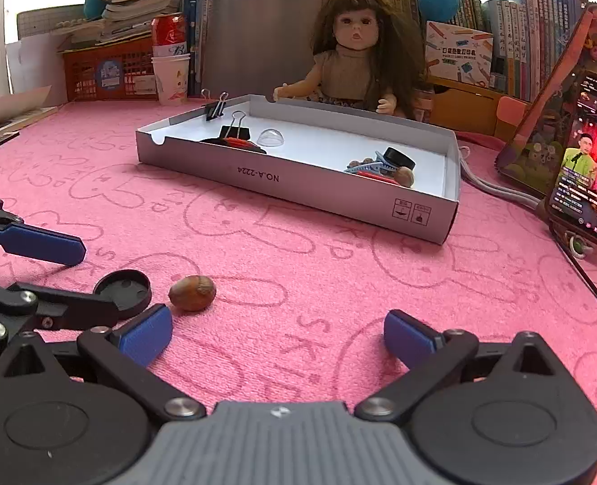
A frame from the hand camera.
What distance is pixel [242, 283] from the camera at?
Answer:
186 millimeters
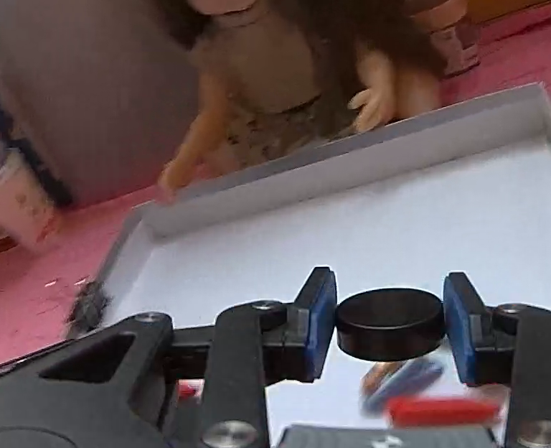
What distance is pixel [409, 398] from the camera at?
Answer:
204 millimeters
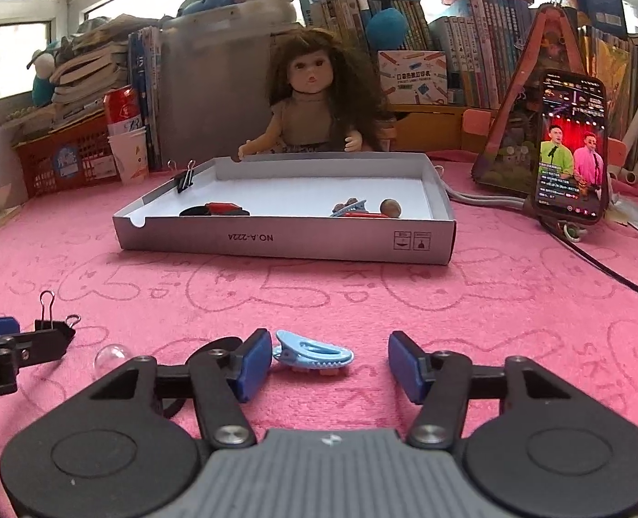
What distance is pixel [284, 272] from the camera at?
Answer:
248 millimeters
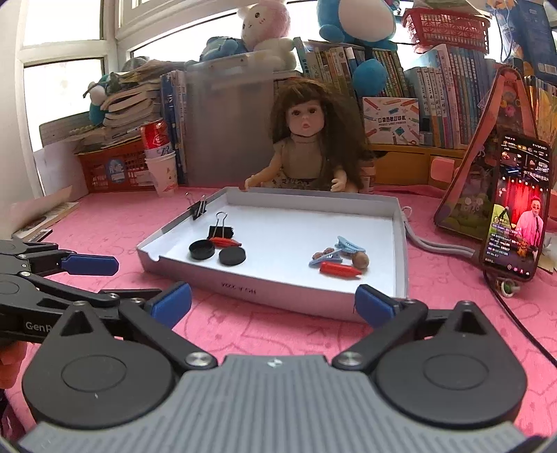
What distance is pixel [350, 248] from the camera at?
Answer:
300 millimeters
